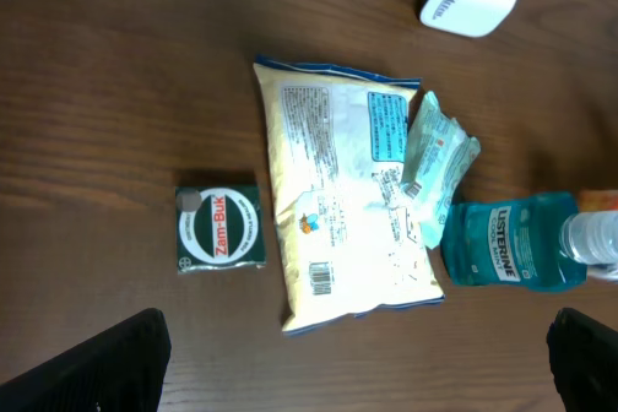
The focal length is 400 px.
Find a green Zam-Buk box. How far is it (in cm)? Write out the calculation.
Position in the image: (220, 210)
Opposite edges: (177, 230), (262, 227)
Size in the image = √((262 − 177)² + (230 − 227)²) = 85 px
True size ≈ 5.9 cm
Depth = focal length × true size ÷ size in the image = 400 × 5.9 ÷ 85 = 27.8 cm
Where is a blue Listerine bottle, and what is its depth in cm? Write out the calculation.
Position in the image: (525, 242)
Opposite edges: (542, 194), (542, 289)
Size in the image = 289 − 194 = 95 px
True size ≈ 6.8 cm
Depth = focal length × true size ÷ size in the image = 400 × 6.8 ÷ 95 = 28.6 cm
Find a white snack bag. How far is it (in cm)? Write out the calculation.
Position in the image: (350, 239)
Opposite edges: (336, 67), (363, 311)
Size in the image = √((363 − 336)² + (311 − 67)²) = 245 px
True size ≈ 19.4 cm
Depth = focal length × true size ÷ size in the image = 400 × 19.4 ÷ 245 = 31.7 cm
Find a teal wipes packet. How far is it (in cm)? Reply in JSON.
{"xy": [443, 150], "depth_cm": 36.0}
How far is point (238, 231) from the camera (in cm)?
29.6
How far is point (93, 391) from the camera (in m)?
0.068
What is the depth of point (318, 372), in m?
0.324
